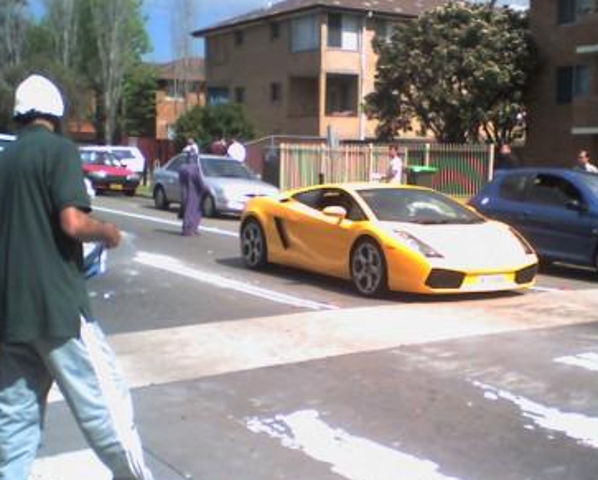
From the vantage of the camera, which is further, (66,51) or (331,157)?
(66,51)

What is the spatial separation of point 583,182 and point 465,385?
7.26m

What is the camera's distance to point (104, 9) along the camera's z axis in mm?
58187

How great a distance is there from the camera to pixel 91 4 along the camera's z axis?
62.0 m

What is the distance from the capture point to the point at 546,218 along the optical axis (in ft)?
44.2

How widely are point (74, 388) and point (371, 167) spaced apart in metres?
25.3

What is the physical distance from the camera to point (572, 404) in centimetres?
636

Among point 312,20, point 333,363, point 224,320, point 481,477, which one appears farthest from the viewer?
point 312,20

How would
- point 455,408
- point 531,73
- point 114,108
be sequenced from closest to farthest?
point 455,408 < point 531,73 < point 114,108

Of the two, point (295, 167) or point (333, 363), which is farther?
point (295, 167)

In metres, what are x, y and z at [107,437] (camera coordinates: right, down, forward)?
(-0.82, 0.85, 4.18)

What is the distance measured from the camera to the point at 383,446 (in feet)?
18.2

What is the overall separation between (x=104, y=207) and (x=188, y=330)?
16.9m

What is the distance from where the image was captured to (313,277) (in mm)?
12794

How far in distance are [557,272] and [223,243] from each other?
6.00 metres

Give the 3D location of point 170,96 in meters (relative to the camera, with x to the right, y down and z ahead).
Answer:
(-9.81, -10.97, 75.58)

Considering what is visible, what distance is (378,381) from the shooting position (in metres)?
7.03

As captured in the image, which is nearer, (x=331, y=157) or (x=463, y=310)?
(x=463, y=310)

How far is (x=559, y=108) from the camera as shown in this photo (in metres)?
35.0

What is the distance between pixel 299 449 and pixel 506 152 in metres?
19.0

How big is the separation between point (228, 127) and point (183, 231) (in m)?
24.2

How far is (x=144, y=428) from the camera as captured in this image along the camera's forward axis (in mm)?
5948

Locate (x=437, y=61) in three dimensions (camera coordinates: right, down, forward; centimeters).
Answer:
(500, -641, 3479)
